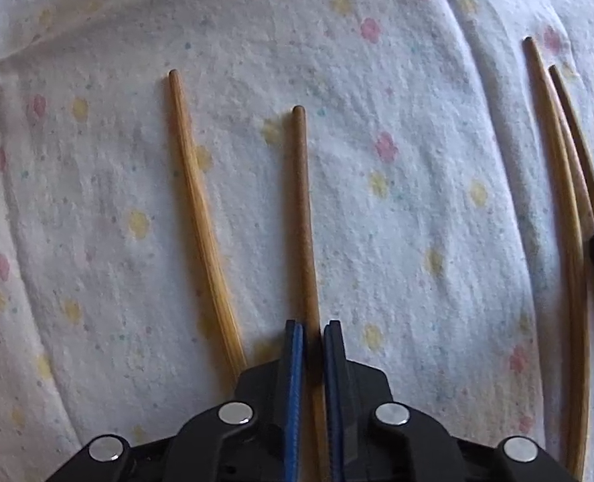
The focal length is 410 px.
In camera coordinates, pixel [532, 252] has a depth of 0.129 m.
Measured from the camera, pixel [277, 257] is 0.128 m away.
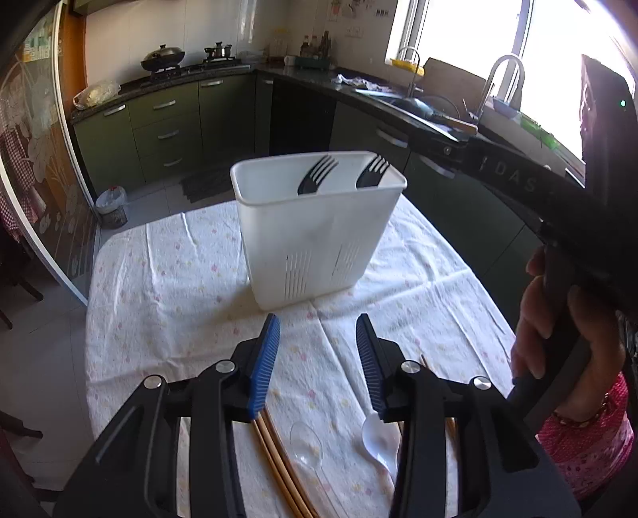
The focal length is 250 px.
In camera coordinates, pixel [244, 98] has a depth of 1.369 m.
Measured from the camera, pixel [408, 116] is 0.674 m away.
